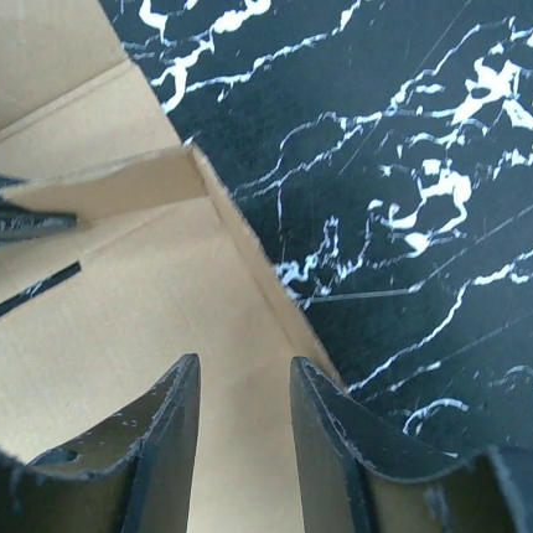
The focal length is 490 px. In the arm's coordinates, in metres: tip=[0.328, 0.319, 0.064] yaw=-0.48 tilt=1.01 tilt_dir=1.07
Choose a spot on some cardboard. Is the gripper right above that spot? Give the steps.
Cardboard: pixel (176, 279)
Where the gripper would land: (240, 367)
Offset right in the picture ~ -0.027 m
Offset up in the picture ~ 0.036 m
Picture right, in the arm's axes = (cos(yaw), sin(yaw)) = (cos(-0.48), sin(-0.48)) = (0.887, -0.462)
Picture up, in the arm's axes = (-sin(yaw), cos(yaw)) = (0.462, 0.887)
Move = offset right * picture right + offset up * picture up = -0.027 * (0.887, -0.462) + 0.036 * (0.462, 0.887) = (-0.007, 0.044) m
Goal = tip + move = (0.328, 0.319) + (-0.007, 0.044) = (0.321, 0.363) m
Distance to move = sqrt((-0.007)**2 + 0.044**2) = 0.045 m
Lined up (within 0.02 m)? 0.045 >= 0.02, so no
